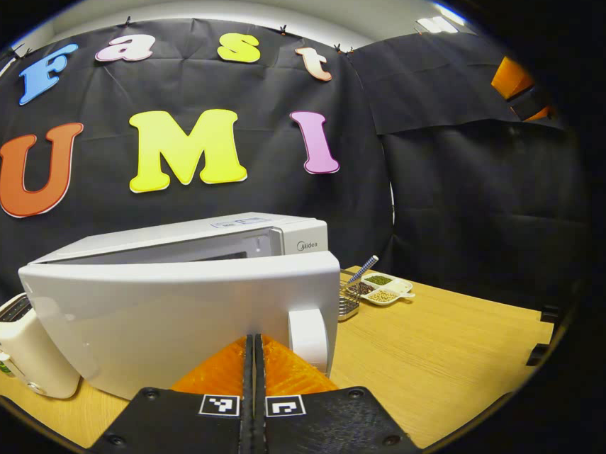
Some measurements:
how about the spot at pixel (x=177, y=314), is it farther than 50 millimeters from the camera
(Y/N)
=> Y
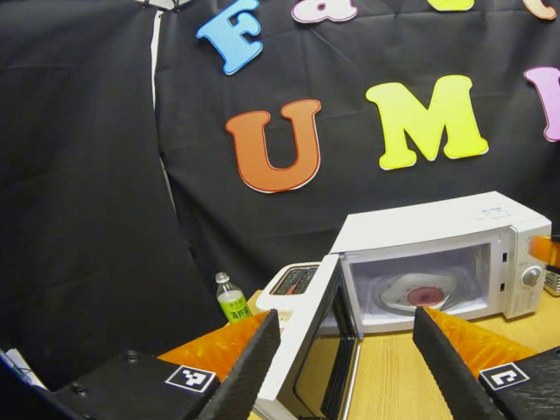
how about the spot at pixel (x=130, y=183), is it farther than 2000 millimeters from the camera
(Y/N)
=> N
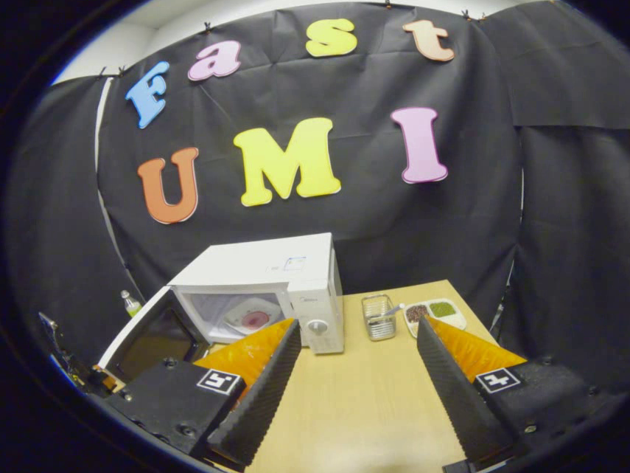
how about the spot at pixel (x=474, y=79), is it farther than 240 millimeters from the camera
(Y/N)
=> Y
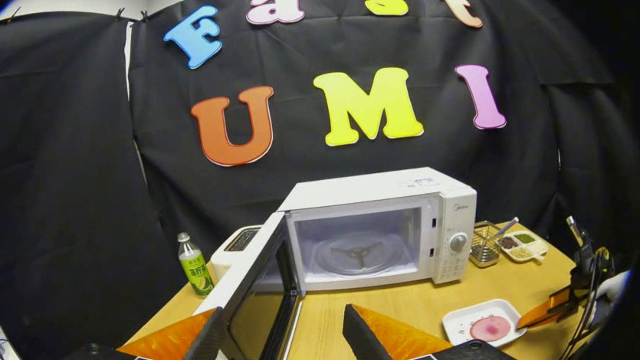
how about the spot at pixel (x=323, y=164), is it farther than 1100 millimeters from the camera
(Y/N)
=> N
